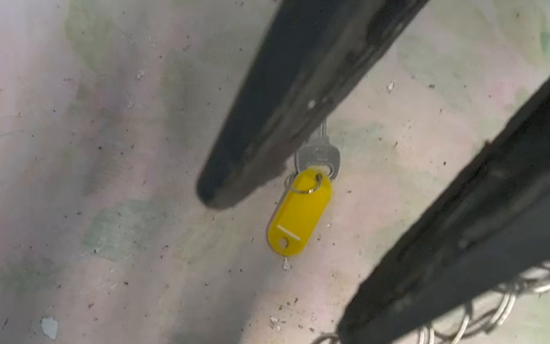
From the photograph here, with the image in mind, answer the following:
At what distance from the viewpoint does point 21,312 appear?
0.21 metres

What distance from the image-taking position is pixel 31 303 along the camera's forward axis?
0.703 ft

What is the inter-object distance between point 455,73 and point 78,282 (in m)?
0.24

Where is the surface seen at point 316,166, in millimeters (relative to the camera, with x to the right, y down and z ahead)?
(23, 0, 236)

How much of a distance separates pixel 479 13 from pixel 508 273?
9.46 inches

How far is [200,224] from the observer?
0.23 meters

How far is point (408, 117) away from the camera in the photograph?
9.65 inches

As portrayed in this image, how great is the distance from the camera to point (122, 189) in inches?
9.22

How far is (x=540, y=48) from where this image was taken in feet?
0.84

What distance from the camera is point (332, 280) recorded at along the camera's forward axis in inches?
8.52

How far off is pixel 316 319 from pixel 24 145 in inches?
7.74

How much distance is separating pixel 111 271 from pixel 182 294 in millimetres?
43

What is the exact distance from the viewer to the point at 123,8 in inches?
10.60

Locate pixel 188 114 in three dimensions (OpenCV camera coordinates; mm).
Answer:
(-52, -28, 248)

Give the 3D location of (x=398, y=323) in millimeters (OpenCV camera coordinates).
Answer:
(22, 25, 67)

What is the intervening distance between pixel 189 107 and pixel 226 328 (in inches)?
4.83

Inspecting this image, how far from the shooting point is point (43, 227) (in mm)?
228
